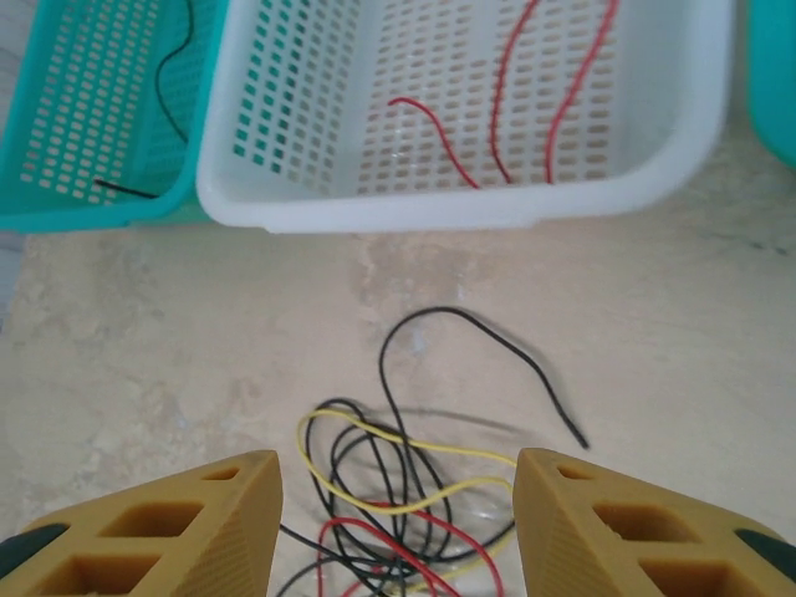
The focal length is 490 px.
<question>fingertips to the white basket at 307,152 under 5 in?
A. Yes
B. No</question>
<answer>B</answer>
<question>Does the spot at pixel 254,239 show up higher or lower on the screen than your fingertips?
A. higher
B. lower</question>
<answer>A</answer>
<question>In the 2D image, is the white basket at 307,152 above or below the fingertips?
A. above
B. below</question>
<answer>A</answer>
